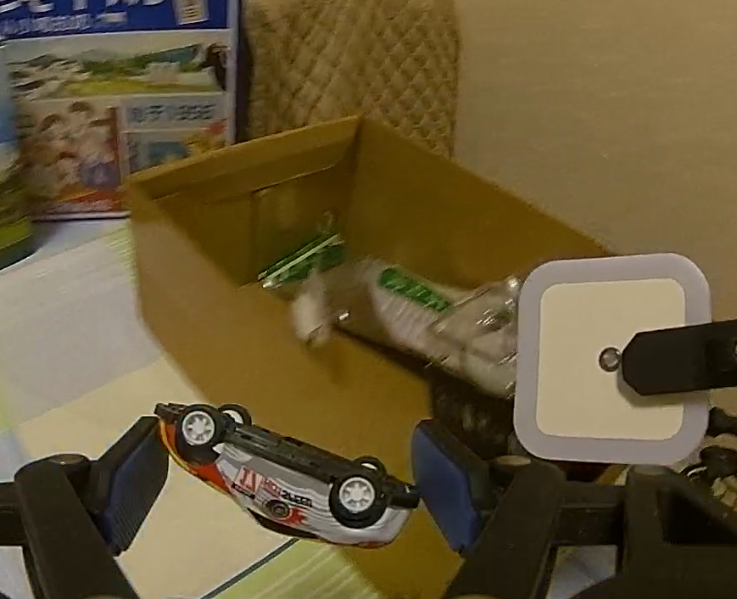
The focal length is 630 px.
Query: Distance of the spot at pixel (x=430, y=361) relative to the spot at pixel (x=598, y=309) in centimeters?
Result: 22.3
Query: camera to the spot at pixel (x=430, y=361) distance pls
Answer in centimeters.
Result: 41.5
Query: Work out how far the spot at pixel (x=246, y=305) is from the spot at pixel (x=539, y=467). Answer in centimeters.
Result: 22.4
